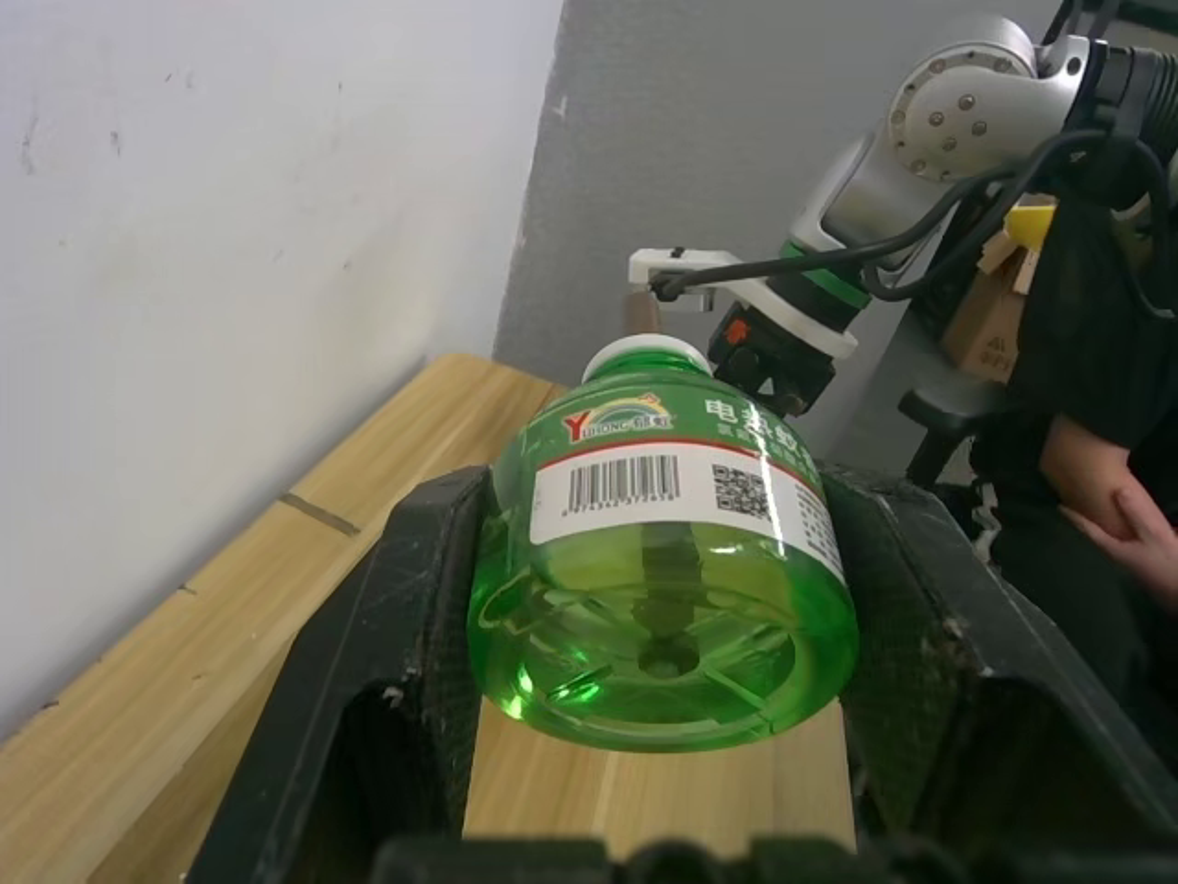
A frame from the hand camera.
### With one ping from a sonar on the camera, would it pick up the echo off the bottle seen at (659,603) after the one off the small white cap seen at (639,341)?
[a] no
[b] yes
[a] no

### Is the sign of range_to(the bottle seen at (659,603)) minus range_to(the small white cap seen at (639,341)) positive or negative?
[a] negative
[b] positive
[a] negative

